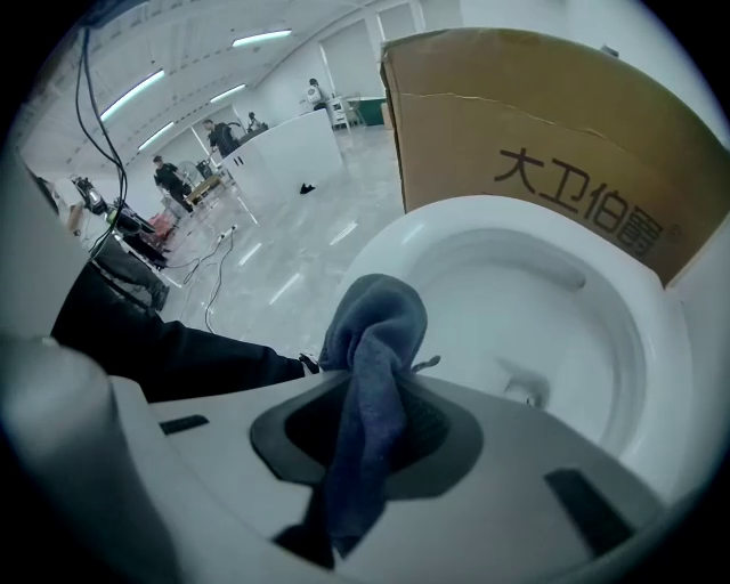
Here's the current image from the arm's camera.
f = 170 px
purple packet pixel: no purple packet in this image
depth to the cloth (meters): 0.10
